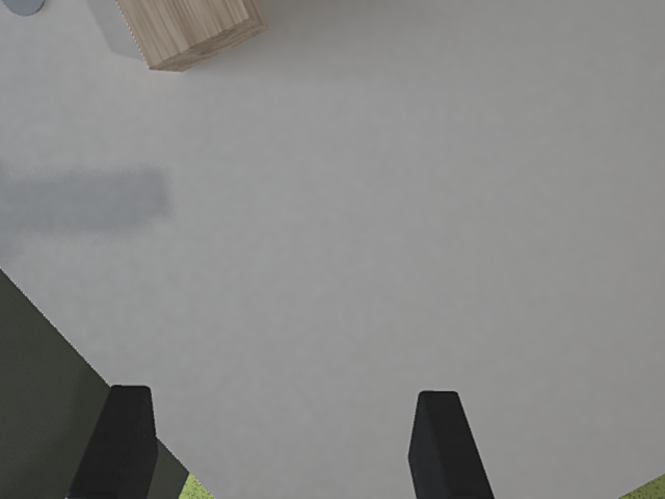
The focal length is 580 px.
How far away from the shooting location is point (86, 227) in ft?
1.034

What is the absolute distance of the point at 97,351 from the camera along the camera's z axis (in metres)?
0.336

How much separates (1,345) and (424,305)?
621 mm

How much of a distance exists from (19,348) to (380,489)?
0.583 metres

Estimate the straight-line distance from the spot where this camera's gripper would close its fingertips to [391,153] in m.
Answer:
0.184

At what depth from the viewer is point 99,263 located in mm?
321

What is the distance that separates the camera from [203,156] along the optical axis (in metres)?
0.301

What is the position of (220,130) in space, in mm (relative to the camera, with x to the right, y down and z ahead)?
(-58, -62, 297)

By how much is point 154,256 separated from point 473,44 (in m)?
0.198

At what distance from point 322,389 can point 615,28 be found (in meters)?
0.237

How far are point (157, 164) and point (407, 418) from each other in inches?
7.87

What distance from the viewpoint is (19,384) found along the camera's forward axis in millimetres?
702

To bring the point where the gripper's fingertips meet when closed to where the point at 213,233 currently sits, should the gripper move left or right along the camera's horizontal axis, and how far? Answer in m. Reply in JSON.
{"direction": "left", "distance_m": 0.053}

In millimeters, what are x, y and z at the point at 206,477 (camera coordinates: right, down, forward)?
(-78, 141, 356)

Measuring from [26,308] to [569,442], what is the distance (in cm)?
72.5

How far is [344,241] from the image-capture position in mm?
310

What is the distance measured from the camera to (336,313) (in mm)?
322

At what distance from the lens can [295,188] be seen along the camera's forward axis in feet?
0.996

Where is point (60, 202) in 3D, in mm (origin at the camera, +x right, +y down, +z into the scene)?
(-149, -26, 312)

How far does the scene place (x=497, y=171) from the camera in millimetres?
296
